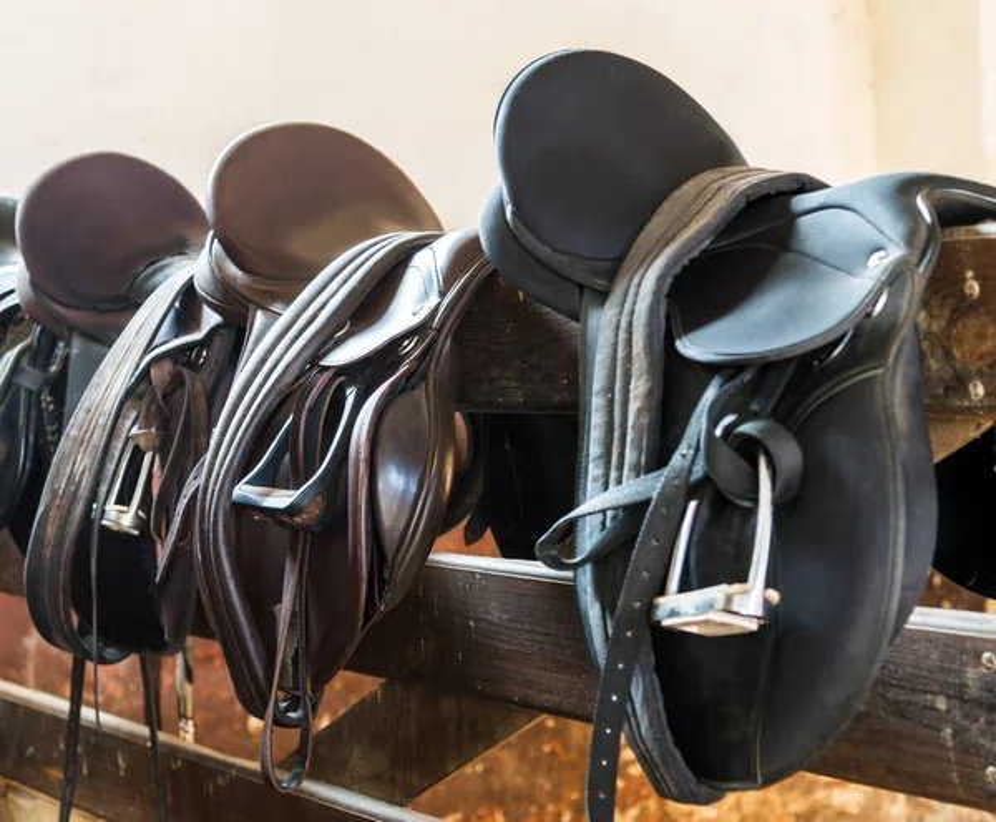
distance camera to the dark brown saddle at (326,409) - 132 centimeters
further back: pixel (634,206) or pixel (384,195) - pixel (384,195)
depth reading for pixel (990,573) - 133 centimeters
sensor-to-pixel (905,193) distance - 104 centimeters
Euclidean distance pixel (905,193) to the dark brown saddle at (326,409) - 55 centimeters
